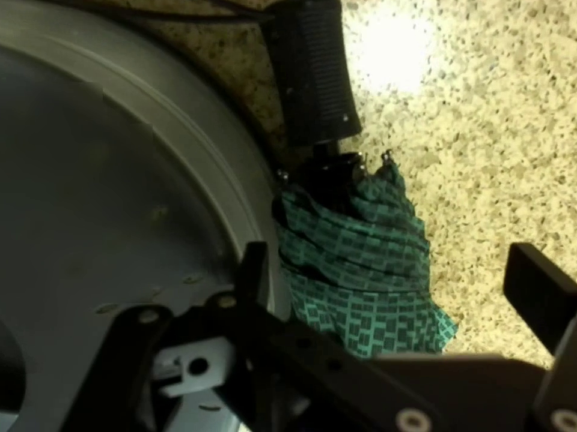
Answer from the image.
distance camera to point (457, 293):
24.2 cm
distance camera to the umbrella seen at (361, 269):
18.1 cm
distance camera to point (371, 263):
18.0 cm
distance camera to point (299, 231):
18.8 cm
